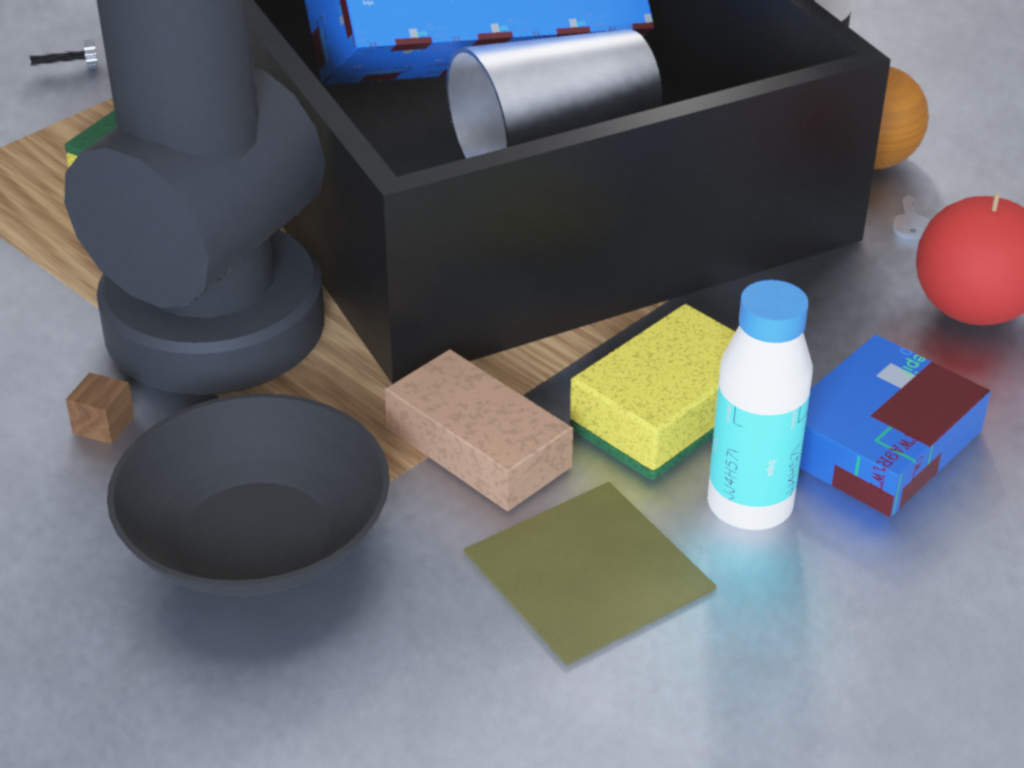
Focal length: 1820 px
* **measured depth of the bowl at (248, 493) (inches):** 35
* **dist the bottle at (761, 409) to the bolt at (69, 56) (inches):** 24
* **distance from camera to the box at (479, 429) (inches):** 35
